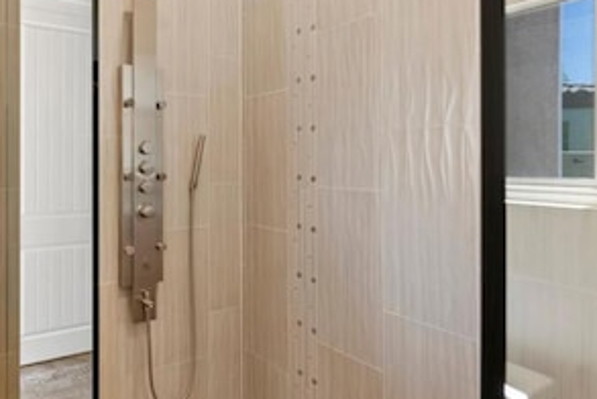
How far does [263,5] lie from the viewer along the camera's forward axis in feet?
6.29

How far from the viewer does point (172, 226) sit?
6.15ft

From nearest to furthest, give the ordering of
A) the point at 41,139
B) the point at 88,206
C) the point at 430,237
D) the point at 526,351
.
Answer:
the point at 526,351
the point at 88,206
the point at 41,139
the point at 430,237

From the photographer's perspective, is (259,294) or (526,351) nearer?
(526,351)

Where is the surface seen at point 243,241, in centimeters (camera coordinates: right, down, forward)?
(-26, 17, 210)

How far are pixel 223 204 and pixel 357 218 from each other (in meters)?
0.61

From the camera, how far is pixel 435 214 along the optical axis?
4.79ft

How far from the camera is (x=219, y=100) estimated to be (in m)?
1.97

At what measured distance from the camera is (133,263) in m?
1.73

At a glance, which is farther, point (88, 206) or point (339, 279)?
point (339, 279)

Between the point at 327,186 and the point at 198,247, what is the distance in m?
0.58

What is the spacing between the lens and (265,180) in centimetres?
198

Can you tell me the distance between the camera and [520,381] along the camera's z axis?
489 mm

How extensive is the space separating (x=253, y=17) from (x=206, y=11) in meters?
0.20

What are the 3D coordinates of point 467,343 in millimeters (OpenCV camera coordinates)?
(394, 349, 1424)

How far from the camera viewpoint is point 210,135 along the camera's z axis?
1954 mm

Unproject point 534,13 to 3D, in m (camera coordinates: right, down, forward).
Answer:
(0.21, -0.18, 0.51)

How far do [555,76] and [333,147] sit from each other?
1.17 metres

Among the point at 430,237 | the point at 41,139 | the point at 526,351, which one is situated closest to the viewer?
the point at 526,351

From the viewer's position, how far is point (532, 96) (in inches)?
20.3

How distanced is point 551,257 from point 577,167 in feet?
0.31

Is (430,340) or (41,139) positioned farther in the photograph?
(430,340)

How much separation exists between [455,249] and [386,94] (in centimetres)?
48
